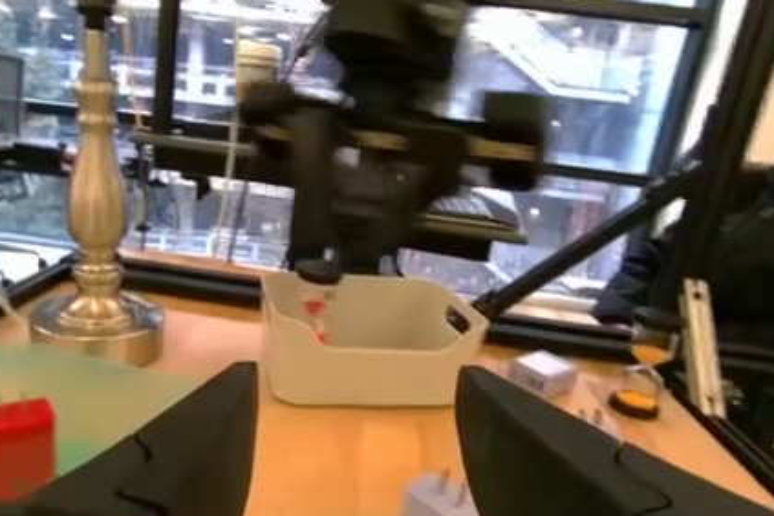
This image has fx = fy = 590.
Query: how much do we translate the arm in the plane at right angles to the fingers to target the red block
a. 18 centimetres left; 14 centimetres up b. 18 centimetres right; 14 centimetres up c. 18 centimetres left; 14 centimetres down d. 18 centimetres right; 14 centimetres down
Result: c
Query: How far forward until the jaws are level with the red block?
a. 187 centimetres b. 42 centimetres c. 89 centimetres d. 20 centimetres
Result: d
